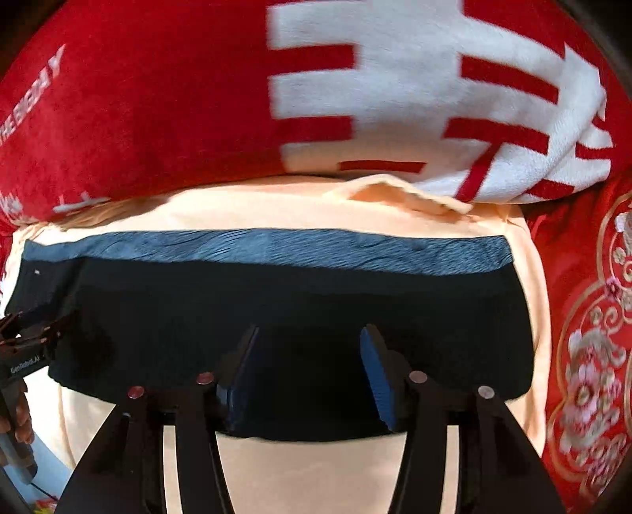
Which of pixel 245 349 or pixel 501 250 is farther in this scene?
pixel 501 250

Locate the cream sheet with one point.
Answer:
(316, 474)

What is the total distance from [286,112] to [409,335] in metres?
0.182

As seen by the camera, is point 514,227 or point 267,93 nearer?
point 267,93

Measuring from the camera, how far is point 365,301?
17.2cm

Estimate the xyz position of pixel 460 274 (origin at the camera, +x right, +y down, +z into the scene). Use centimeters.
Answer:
(13.2, 0.6, 18.3)

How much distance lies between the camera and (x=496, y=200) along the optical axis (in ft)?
0.603

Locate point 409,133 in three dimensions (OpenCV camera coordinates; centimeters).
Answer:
(7.7, -10.4, 15.5)

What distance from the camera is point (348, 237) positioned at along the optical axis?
195mm

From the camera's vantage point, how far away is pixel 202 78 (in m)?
0.118

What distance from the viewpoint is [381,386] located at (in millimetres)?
78

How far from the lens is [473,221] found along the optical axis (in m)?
0.199

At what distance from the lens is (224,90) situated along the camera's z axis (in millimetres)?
129

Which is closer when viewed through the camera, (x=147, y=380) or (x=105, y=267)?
(x=147, y=380)

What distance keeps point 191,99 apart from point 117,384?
23.4 cm

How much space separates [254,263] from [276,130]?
0.106m

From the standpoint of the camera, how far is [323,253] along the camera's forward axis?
0.191 meters

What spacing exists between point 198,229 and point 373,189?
0.521ft

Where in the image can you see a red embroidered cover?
[592,336]
